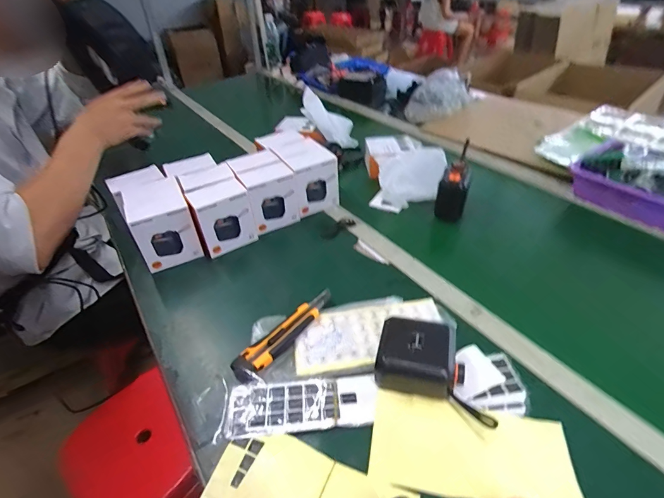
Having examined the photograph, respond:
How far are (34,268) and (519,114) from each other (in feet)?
4.33

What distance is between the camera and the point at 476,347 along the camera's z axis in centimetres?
49.2

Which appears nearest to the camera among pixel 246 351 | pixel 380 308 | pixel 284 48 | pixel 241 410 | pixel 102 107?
pixel 241 410

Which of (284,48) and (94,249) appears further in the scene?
(284,48)

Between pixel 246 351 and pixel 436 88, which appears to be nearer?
pixel 246 351

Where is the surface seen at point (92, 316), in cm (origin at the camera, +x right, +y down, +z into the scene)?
(-55.9, 15.7, 85.1)

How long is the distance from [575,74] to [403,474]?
2124mm

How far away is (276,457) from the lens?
397 mm

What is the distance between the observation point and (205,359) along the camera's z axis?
0.52m

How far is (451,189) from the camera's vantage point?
0.73 meters

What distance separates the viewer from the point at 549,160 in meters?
0.87

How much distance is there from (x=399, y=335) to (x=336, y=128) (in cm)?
75.4

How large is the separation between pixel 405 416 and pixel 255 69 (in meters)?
2.00

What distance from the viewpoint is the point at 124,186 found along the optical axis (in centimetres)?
70.5

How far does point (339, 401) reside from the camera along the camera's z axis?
1.455ft

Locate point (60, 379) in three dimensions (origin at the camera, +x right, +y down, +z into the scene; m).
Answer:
(-0.953, 0.458, 1.281)

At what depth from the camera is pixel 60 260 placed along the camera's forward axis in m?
0.85

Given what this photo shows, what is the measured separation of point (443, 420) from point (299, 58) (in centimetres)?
169.5

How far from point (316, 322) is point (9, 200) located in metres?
0.50

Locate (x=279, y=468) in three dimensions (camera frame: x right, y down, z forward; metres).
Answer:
(-0.056, 0.235, 0.390)

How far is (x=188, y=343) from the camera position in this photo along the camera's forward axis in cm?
54.3

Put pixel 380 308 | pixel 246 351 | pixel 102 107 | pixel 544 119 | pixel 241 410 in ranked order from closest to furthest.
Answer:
1. pixel 241 410
2. pixel 246 351
3. pixel 380 308
4. pixel 102 107
5. pixel 544 119

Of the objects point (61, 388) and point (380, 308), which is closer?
point (380, 308)
